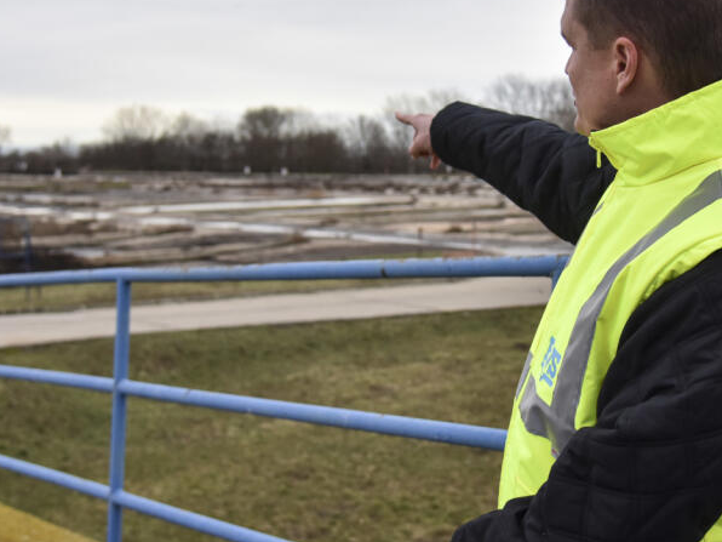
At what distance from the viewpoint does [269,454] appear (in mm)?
8803

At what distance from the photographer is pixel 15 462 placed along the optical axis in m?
4.26

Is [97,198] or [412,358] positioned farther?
[97,198]

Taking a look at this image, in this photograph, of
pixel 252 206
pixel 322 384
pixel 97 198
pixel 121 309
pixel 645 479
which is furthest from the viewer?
pixel 97 198

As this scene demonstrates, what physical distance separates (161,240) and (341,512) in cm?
2122

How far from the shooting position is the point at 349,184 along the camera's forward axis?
75.7 meters

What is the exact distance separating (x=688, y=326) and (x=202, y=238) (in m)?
27.1

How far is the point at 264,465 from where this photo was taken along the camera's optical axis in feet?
27.9

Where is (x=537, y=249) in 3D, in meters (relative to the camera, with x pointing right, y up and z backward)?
(3.92, 0.49, -23.22)

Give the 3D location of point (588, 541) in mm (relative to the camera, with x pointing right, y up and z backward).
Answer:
(269, -320, -1244)

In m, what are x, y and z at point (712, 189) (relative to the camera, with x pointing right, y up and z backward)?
(0.44, 0.10, -1.32)

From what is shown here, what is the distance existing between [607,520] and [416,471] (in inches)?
281

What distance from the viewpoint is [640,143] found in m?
1.36

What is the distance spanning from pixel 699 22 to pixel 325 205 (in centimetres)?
4475

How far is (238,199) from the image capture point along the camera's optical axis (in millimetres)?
53022

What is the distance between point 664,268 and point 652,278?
0.02 m

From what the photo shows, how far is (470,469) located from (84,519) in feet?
9.80

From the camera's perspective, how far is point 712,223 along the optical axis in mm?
1259

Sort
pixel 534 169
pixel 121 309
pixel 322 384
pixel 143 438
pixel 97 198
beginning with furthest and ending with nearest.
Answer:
pixel 97 198, pixel 322 384, pixel 143 438, pixel 121 309, pixel 534 169

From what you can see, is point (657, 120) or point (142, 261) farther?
point (142, 261)

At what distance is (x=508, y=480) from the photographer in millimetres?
1562

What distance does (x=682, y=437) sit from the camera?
119cm
